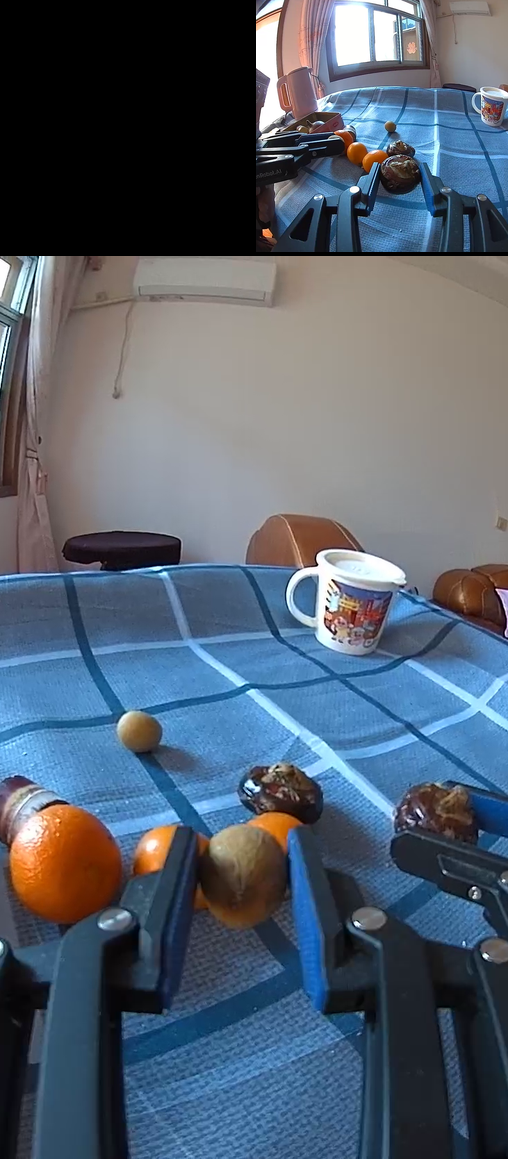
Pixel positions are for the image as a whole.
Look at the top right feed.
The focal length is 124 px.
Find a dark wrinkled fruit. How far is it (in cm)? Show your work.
Position in the image: (399, 176)
Edges: (380, 174), (420, 174)
Size in pixels = 420 - 380 = 40 px
Real size: about 3.5 cm
Depth = focal length * real size / size in pixels = 124 * 3.5 / 40 = 10.8 cm
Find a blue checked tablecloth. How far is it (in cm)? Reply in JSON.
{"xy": [468, 160], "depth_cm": 18.8}
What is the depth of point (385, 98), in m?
0.45
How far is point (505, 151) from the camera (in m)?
0.19
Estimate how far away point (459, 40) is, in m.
1.67
